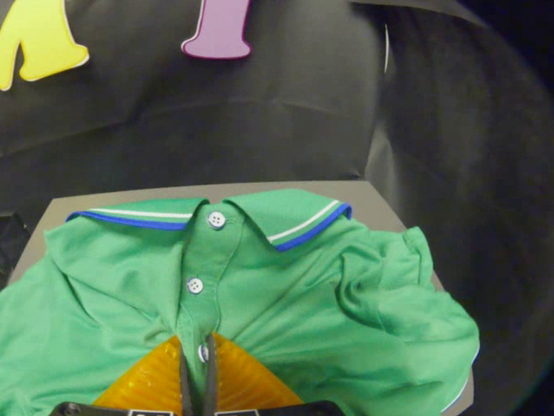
does the surface at column 80, row 175 sit further than 120 centimetres away from the lens Nope.
How far are the surface at column 80, row 175 and the surface at column 364, row 113 from each other? No need to be exact. Don't use digits. Seventy-three centimetres.
For this image, is the camera closer to the surface at column 364, row 113 or not, when compared with the surface at column 356, row 267? Nope.
In this picture, how far from the camera is the surface at column 6, row 145? No need to be exact. Don't use digits. Thirty-four centimetres.
I'm wondering how far the surface at column 6, row 145 is from the surface at column 257, row 104. No need to be exact. Don't use digits. Sixty centimetres.
If you measured from the camera, would the surface at column 362, row 256 or the surface at column 257, row 104 be closer? The surface at column 362, row 256.
Depth to the surface at column 403, row 127, please. No need to be exact. Don't use digits. Fifty-three centimetres.
